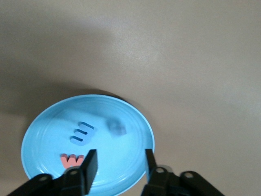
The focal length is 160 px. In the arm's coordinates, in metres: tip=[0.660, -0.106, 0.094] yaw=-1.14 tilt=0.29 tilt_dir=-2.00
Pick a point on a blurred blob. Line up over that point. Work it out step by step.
Blurred blob: pixel (117, 127)
Spot straight below the gripper: (112, 118)
Offset right in the picture ≈ 0.007 m
Offset up in the picture ≈ -0.016 m
Picture right, in the arm's axes = (cos(yaw), sin(yaw)) = (cos(-1.14), sin(-1.14)) = (0.418, -0.909)
Picture up, in the arm's axes = (-sin(yaw), cos(yaw)) = (0.909, 0.418)
Move = offset right · picture right + offset up · picture up = 0.007 · (0.418, -0.909) + (-0.016) · (0.909, 0.418) = (-0.012, -0.013) m
New position = tip + move = (0.660, -0.106) + (-0.012, -0.013) = (0.648, -0.119) m
Length of the move = √((-0.012)² + (-0.013)²) = 0.018 m
Lined up already (within 0.02 m)? 0.018 < 0.02, so yes
